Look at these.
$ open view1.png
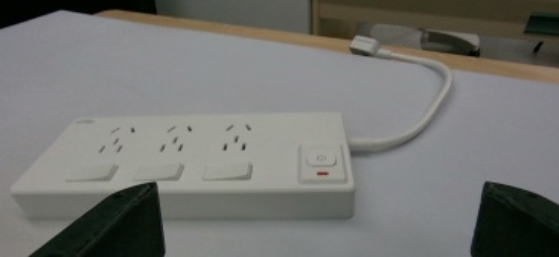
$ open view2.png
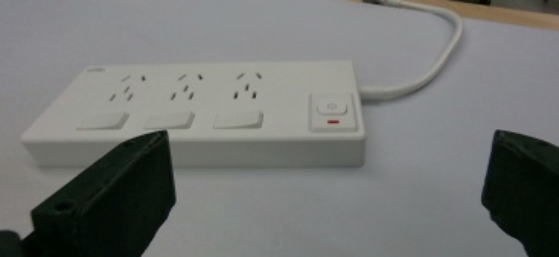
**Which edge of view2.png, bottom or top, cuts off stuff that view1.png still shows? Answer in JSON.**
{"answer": "top"}

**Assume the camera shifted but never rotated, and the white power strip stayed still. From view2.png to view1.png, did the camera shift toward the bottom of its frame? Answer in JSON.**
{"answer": "no"}

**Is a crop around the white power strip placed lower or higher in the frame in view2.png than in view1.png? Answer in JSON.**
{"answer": "higher"}

